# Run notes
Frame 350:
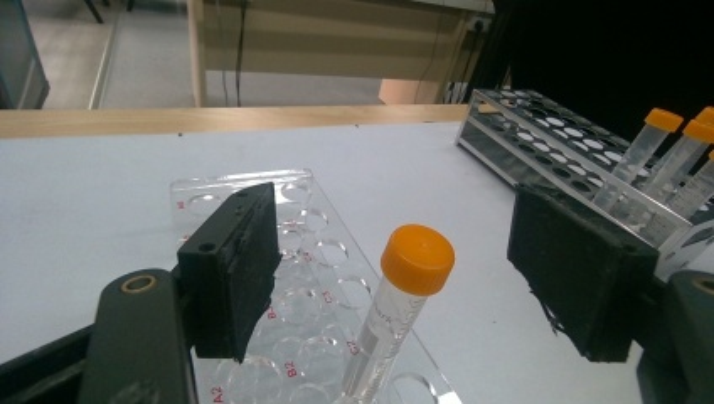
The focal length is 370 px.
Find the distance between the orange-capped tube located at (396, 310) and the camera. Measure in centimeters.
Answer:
The orange-capped tube located at (396, 310) sits 11.8 centimeters from the camera.
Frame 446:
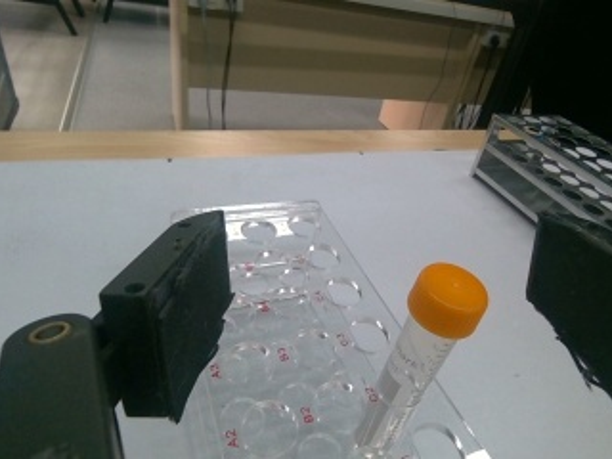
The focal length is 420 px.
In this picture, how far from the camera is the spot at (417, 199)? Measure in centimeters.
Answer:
The picture puts the spot at (417, 199) at a depth of 39.6 centimeters.
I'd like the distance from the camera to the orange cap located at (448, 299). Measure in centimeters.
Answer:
From where the picture was taken, the orange cap located at (448, 299) is about 11.1 centimeters away.
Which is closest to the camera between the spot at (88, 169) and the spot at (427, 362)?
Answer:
Comparing the spot at (88, 169) and the spot at (427, 362), the smaller distance from the camera belongs to the spot at (427, 362).
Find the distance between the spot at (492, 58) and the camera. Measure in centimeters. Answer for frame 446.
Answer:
The spot at (492, 58) sits 165.7 centimeters from the camera.
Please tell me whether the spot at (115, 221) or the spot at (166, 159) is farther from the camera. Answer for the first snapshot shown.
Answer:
Out of the spot at (115, 221) and the spot at (166, 159), the one further from the camera is the spot at (166, 159).
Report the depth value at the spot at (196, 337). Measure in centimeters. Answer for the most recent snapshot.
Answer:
The picture puts the spot at (196, 337) at a depth of 7.8 centimeters.
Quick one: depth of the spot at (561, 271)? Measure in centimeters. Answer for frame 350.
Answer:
The spot at (561, 271) appears at a camera distance of 8.5 centimeters.
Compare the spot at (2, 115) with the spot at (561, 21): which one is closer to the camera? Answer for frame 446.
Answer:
Of the spot at (2, 115) and the spot at (561, 21), nearest the camera position is the spot at (561, 21).
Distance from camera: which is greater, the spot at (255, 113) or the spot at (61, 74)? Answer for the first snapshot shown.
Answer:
As for the spot at (255, 113) and the spot at (61, 74), the farther away is the spot at (61, 74).
